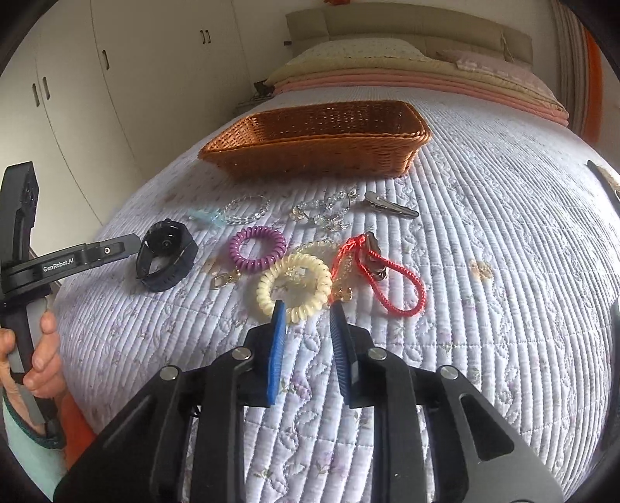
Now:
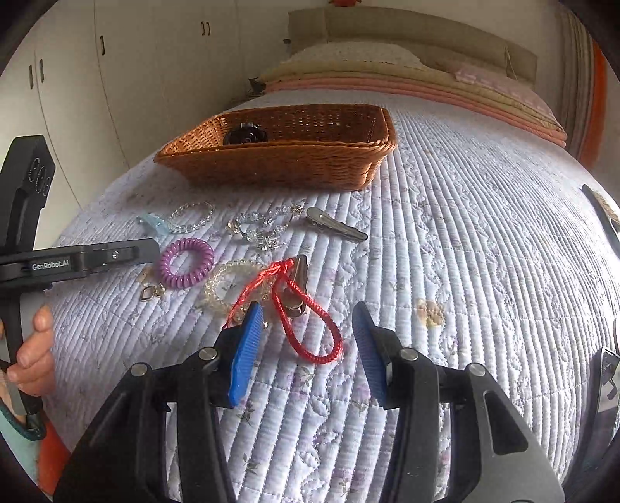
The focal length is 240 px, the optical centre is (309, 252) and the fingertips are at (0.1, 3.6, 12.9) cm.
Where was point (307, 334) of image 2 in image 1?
[391, 294]
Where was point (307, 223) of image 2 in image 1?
[365, 206]
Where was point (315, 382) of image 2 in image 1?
[406, 333]
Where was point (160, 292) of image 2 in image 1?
[234, 278]
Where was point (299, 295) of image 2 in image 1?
[382, 261]
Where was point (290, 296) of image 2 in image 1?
[373, 263]
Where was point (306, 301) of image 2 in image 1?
[390, 265]
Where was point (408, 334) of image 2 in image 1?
[468, 287]
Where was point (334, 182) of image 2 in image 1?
[380, 169]
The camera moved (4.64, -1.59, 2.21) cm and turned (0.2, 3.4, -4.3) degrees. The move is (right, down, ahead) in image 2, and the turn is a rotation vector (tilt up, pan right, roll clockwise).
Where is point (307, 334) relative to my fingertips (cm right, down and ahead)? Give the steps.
Same point in image 1: (391, 294)
Lens distortion: small
With the camera's turn undone = (391, 294) rotated by (-0.2, -3.4, 4.3) degrees = (372, 300)
Disparity in x = 372 - 307 = 65 px
Pixels from centre = 372 - 309 = 63 px
Depth = (focal length × move right - pixels from centre × move ahead) / disparity = (240 × 4.64 - 63 × 2.21) / 65 = (1113.6 - 139.23) / 65 = 974.37 / 65 = 15.0 cm
Right of the camera ≈ -0.1 cm
Down from the camera ≈ 5.3 cm
From the fingertips = (right, down, depth) - fingertips = (-0.1, 5.3, 15.0) - (0.1, 3.6, 12.9) = (-0.2, 1.7, 2.1) cm
If I closed now, would that point be between the fingertips? no
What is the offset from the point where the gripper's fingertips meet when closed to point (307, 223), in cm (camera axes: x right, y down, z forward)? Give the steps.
Same point in image 1: (365, 206)
Lens distortion: small
With the camera's turn undone = (365, 206) rotated by (-0.2, -3.4, 4.3) degrees = (353, 211)
Disparity in x = 353 - 307 = 46 px
Pixels from centre = 353 - 309 = 44 px
Depth = (focal length × move right - pixels from centre × move ahead) / disparity = (240 × 4.64 - 44 × 2.21) / 46 = (1113.6 - 97.24) / 46 = 1016.36 / 46 = 22.1 cm
Right of the camera = (x - centre x) × depth / focal length = (307 - 309) × 22.1 / 240 = -0.2 cm
Down from the camera = (y - centre y) × depth / focal length = (223 - 252) × 22.1 / 240 = -2.7 cm
From the fingertips = (right, down, depth) - fingertips = (-0.2, -2.7, 22.1) - (0.1, 3.6, 12.9) = (-0.3, -6.3, 9.2) cm
If I closed now, would that point be between the fingertips? no
